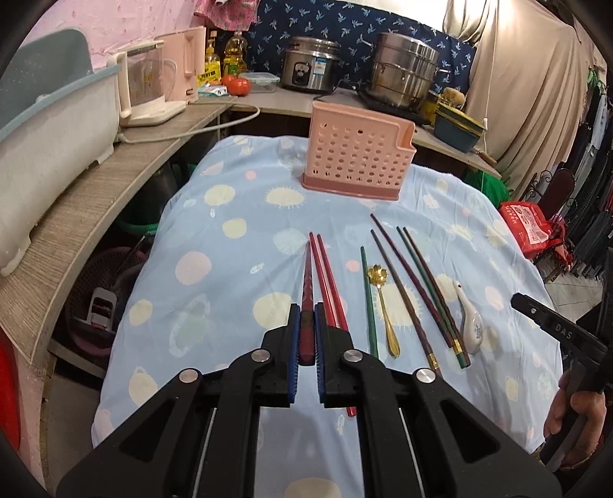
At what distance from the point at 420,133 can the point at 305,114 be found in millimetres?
451

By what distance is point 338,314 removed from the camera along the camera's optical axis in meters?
0.250

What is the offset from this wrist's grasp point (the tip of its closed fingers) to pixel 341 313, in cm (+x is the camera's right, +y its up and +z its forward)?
(3.7, -3.6, 11.7)

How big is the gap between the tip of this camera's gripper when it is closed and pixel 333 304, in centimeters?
13.5

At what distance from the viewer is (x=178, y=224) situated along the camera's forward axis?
1.007 feet

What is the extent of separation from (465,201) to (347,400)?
56.4cm

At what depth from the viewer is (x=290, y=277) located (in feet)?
0.903

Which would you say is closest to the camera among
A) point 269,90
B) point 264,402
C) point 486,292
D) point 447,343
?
point 264,402

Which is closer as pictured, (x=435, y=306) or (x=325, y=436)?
(x=325, y=436)

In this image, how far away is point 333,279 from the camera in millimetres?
281

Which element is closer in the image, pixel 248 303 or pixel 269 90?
pixel 248 303

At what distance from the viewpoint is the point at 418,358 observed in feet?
0.729

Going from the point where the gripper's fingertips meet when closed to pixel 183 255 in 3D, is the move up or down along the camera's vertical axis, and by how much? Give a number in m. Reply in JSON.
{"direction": "up", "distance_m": 0.026}

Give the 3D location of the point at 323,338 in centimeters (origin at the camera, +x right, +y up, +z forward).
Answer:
(0.7, -3.6, 8.9)

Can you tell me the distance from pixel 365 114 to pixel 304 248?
261 millimetres

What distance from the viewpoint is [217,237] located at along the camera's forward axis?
0.298 metres

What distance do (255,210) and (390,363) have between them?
27.4 cm

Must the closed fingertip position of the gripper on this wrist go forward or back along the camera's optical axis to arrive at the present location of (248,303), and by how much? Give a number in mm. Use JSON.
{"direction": "forward", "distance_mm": 113}

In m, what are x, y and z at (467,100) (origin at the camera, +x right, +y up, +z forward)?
(0.854, 0.791, 0.849)

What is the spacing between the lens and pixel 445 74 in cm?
81.7

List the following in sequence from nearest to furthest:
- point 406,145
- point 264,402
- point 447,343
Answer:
point 264,402 → point 447,343 → point 406,145

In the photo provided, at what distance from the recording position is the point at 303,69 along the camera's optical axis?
0.751 m

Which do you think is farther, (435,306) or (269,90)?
(269,90)

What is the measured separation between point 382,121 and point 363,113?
0.063 m

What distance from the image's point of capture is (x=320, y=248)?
12.32 inches

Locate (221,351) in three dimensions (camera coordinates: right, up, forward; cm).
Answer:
(-8.2, -9.9, 20.2)

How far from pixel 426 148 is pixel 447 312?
2.536 ft
